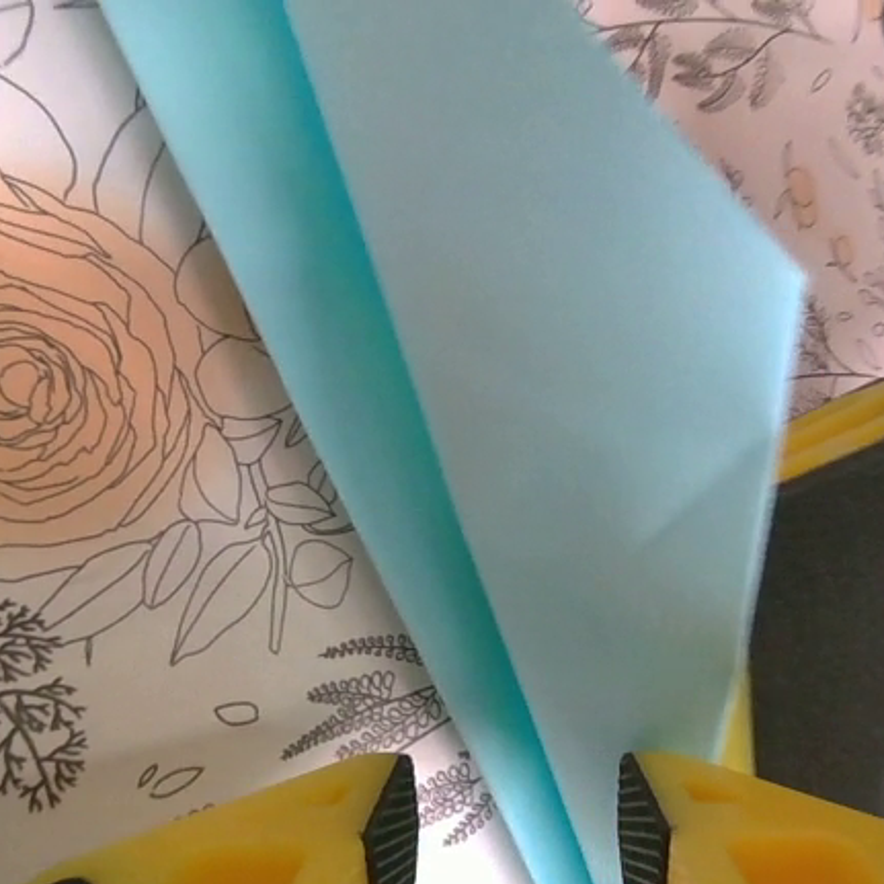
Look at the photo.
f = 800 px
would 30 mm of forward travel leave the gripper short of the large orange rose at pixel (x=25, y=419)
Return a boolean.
False

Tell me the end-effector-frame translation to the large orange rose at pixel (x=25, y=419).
55 mm to the left, 41 mm up, 13 mm forward

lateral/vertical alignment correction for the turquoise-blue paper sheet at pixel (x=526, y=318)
1 mm to the right, 51 mm up

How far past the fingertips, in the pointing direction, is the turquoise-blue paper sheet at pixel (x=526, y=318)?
17 mm

